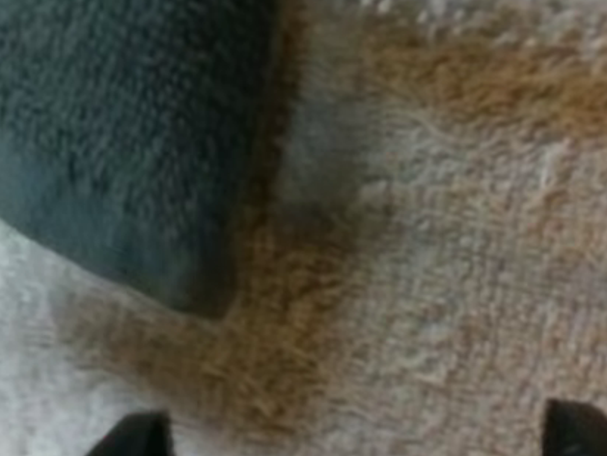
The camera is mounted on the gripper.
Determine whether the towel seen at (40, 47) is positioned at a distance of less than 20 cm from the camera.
Yep
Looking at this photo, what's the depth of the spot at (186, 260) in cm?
14.7 cm
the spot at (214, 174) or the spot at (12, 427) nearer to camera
The spot at (214, 174)
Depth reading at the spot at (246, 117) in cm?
14.4 cm
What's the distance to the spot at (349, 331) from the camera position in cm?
15.9 cm
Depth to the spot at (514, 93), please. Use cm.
14.6 cm
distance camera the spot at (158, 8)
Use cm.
13.0 cm
